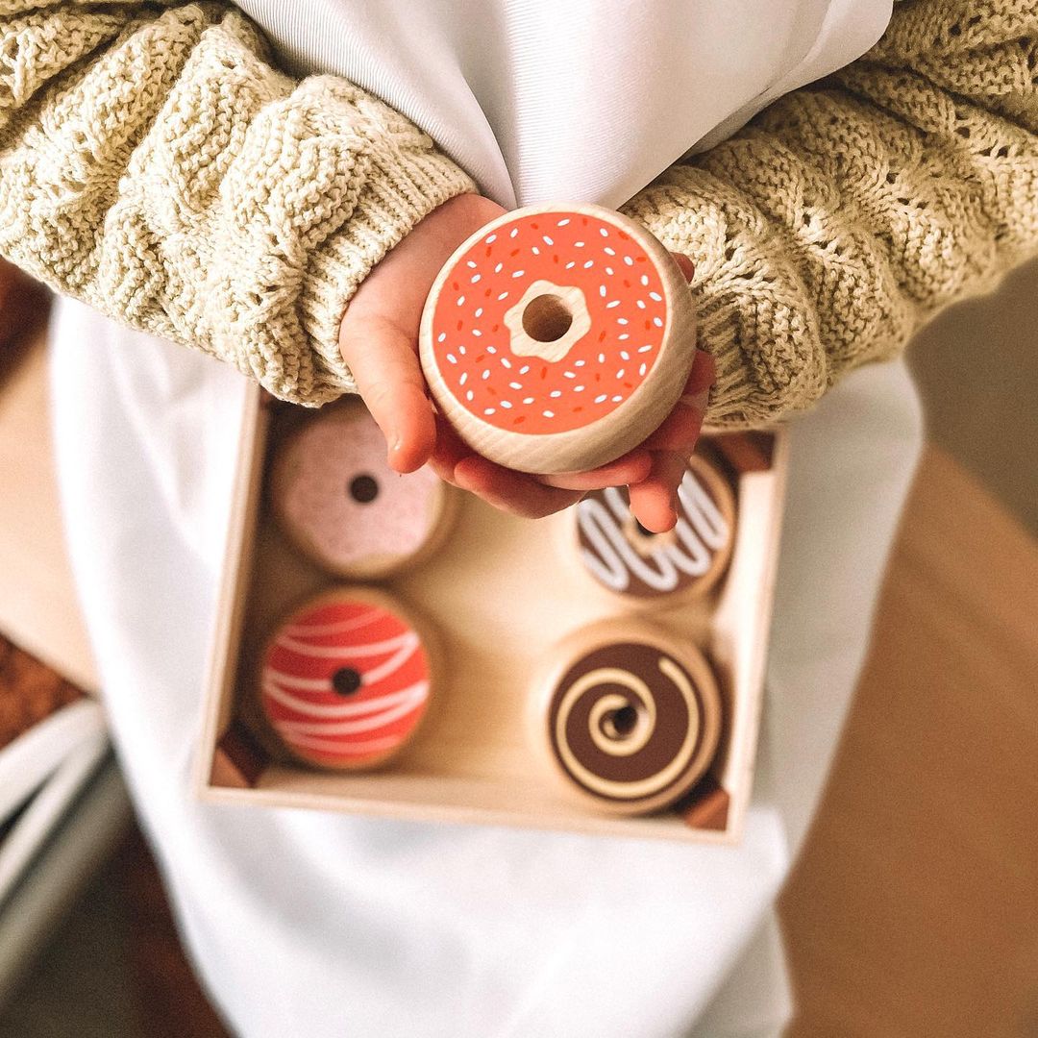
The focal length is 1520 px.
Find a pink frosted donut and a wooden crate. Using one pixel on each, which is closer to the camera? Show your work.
Pink frosted donut: at (558, 336), depth ≈ 39.0 cm
Wooden crate: at (488, 656), depth ≈ 61.8 cm
Depths: 39.0 < 61.8
Closer to the camera: pink frosted donut
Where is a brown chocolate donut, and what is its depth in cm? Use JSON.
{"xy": [631, 717], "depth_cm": 59.9}
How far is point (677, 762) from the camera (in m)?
0.586
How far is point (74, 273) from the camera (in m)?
0.459
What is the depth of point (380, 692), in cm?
59.5
